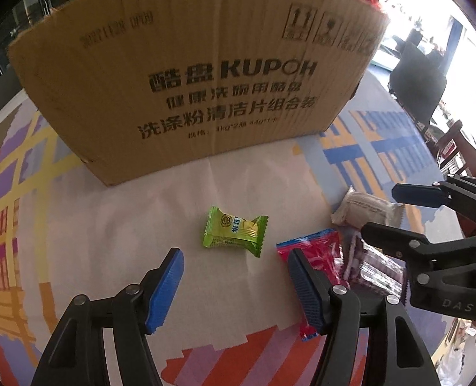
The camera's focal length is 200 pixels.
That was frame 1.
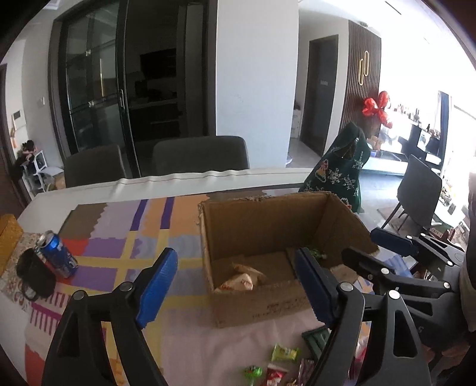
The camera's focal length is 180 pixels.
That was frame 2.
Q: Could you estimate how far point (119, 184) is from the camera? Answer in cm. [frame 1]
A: 15.2cm
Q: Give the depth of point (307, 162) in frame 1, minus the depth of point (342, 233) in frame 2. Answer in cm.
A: -9.3cm
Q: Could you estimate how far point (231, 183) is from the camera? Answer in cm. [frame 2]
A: 59.8cm
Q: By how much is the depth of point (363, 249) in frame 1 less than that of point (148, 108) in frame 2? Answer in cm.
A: 251.6cm
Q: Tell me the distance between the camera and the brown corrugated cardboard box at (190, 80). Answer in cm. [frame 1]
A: 9.0cm
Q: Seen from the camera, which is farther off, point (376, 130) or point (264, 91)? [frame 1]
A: point (376, 130)
